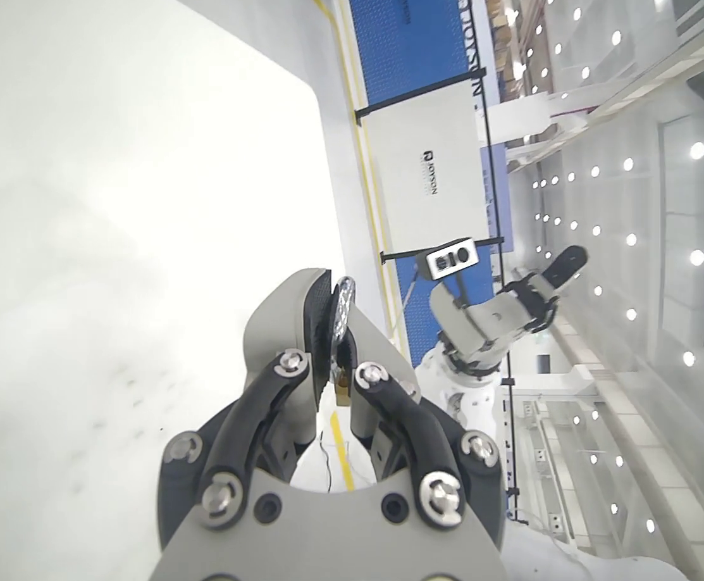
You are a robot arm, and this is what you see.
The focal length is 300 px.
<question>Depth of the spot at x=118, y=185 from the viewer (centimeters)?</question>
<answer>22.4 cm</answer>
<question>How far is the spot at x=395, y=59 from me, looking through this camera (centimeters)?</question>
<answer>256.1 cm</answer>
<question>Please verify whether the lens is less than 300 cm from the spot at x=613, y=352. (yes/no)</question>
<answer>No</answer>
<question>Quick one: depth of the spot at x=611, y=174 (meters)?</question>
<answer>4.681 m</answer>
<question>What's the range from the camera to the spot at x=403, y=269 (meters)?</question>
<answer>3.123 m</answer>
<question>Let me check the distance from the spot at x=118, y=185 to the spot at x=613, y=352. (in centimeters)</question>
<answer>674.1 cm</answer>
